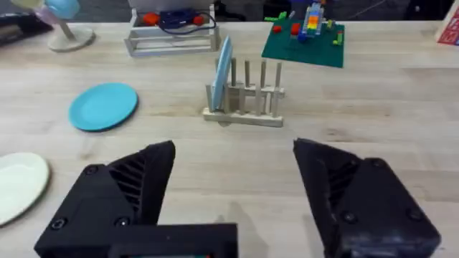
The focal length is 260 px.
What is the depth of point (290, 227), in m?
0.318
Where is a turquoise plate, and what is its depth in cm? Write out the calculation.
Location: (104, 104)
Edge pixels: (71, 122), (134, 91)
Apparent span = sqrt((134 - 71)^2 + (122 - 91)^2) = 70 px
True span ≈ 11.4 cm
Depth = focal length * true span / apparent span = 260 * 11.4 / 70 = 42.3 cm
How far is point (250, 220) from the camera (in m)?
0.325
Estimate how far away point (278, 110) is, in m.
0.443
